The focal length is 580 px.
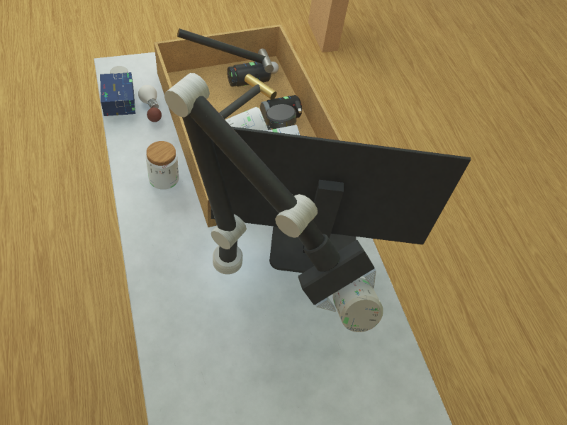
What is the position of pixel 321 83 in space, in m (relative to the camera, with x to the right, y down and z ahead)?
(0.190, -0.649, 2.902)

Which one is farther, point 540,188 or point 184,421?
point 540,188

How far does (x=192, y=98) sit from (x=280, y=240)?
54.7 centimetres

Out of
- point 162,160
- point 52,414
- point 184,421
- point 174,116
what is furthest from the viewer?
point 52,414

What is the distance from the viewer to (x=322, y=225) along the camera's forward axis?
4.482 ft

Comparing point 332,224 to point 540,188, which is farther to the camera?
point 540,188

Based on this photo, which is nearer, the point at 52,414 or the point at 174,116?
the point at 174,116

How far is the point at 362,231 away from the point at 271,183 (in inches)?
16.65

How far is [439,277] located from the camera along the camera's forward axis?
231.8 cm

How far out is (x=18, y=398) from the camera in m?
1.892

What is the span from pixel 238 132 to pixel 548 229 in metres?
1.846

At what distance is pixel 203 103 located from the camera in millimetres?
1052

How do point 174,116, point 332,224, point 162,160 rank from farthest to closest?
point 174,116
point 162,160
point 332,224

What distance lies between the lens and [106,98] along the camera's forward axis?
164.8 centimetres

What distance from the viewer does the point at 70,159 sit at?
2.474 metres

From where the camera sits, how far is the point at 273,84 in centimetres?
182.6

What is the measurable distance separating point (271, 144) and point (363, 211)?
0.984 feet

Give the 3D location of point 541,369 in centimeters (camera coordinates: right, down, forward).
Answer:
(95.1, 57.9, 213.3)

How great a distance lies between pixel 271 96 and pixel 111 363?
1067 mm

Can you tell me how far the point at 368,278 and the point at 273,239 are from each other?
385 mm

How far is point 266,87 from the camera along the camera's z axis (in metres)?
1.689

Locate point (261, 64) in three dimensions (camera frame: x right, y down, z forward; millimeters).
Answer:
(-66, -457, 1778)

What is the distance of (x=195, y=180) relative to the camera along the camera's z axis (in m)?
1.527
